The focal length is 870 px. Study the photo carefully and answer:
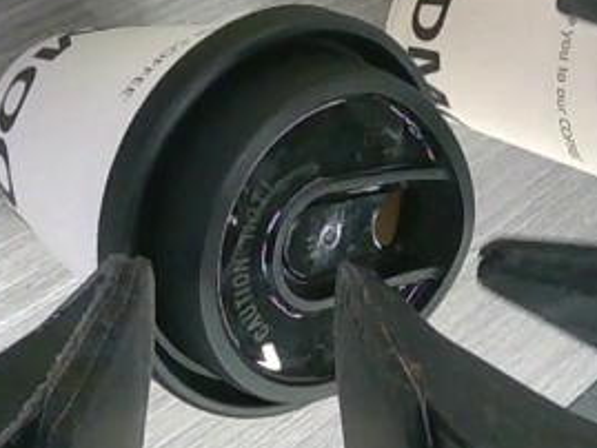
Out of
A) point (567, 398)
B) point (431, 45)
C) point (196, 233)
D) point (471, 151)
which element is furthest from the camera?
point (567, 398)

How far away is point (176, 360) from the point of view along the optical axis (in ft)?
0.572

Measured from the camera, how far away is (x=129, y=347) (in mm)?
122

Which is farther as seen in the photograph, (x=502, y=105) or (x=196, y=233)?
(x=502, y=105)

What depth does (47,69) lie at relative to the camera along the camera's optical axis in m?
0.221

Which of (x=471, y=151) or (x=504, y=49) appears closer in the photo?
(x=504, y=49)

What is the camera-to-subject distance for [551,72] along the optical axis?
0.887 ft

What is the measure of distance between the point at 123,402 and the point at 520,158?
0.329 m

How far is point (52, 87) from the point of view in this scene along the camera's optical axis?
210mm

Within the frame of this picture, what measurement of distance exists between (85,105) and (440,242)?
0.275ft

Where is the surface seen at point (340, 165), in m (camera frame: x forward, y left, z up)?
(0.173, -0.008, 0.012)

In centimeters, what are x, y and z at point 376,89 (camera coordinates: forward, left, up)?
(17.0, -1.5, 2.6)

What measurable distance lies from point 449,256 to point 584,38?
0.104 metres

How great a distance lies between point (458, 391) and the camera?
0.294 ft

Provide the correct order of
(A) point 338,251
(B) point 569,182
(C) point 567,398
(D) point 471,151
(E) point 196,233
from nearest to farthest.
(E) point 196,233 < (A) point 338,251 < (D) point 471,151 < (B) point 569,182 < (C) point 567,398

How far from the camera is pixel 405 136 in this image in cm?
18.2

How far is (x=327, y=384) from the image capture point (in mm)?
187

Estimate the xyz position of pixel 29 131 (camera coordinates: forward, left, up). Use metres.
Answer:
(0.213, 0.067, 0.023)

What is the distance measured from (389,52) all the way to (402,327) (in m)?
0.092

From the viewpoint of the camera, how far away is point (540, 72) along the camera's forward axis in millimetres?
274

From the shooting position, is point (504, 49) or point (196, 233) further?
point (504, 49)

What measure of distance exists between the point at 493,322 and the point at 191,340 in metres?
0.295

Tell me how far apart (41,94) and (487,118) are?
0.160 metres
